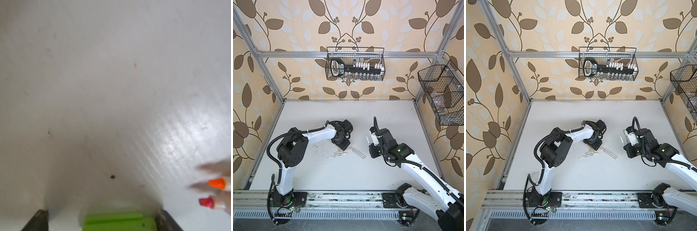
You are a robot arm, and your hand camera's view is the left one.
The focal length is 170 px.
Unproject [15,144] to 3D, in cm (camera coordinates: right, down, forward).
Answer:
(-5.0, 1.4, 8.1)

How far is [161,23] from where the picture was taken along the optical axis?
68mm

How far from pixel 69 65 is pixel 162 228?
86mm

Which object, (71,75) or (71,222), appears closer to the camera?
(71,75)

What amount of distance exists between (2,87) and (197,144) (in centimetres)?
9.4

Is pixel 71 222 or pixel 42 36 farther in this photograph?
pixel 71 222

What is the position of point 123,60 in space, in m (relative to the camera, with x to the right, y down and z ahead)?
(0.003, -0.021, 0.071)

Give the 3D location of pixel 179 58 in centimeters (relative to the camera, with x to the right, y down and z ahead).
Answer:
(2.5, -2.1, 7.1)

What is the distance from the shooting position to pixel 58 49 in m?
0.070

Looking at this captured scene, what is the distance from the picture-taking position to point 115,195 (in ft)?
0.299

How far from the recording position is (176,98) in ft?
0.251

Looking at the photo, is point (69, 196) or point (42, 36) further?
point (69, 196)

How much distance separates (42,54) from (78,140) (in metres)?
0.039

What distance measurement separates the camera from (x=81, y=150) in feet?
0.272

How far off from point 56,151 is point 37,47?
0.046m

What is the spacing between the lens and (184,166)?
0.087 metres

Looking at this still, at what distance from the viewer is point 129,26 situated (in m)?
0.068

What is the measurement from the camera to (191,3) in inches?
2.60

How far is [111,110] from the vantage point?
0.078 meters
